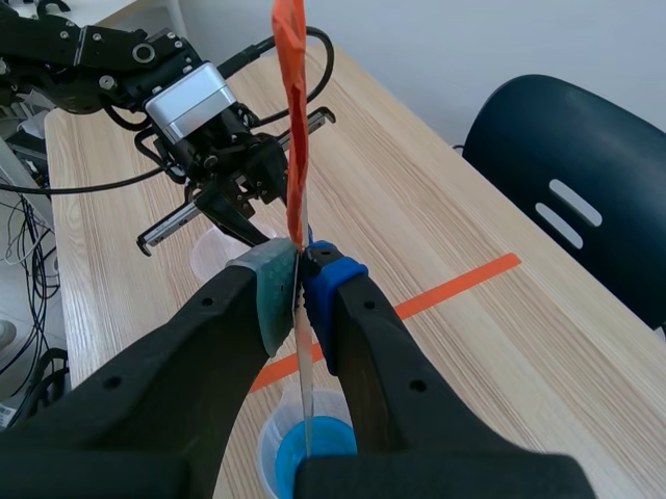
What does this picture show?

A black gripper holds a thin orange and whitish item above a light wooden table with plastic containers, an orange stripe, another robot arm and a dark chair nearby.

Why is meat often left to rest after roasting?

Resting lets the juices settle so the meat stays moist when it is cut.

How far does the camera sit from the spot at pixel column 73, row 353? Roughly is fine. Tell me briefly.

It's about 452 millimetres away.

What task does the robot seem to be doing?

Moving a thin item over a container

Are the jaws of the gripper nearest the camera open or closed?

Closed

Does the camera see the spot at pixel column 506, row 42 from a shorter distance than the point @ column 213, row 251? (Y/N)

N.

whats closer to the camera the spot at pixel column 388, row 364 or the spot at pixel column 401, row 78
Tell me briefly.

It's the spot at pixel column 388, row 364.

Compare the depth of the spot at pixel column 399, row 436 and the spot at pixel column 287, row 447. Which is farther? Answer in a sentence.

The spot at pixel column 287, row 447 is the farther one.

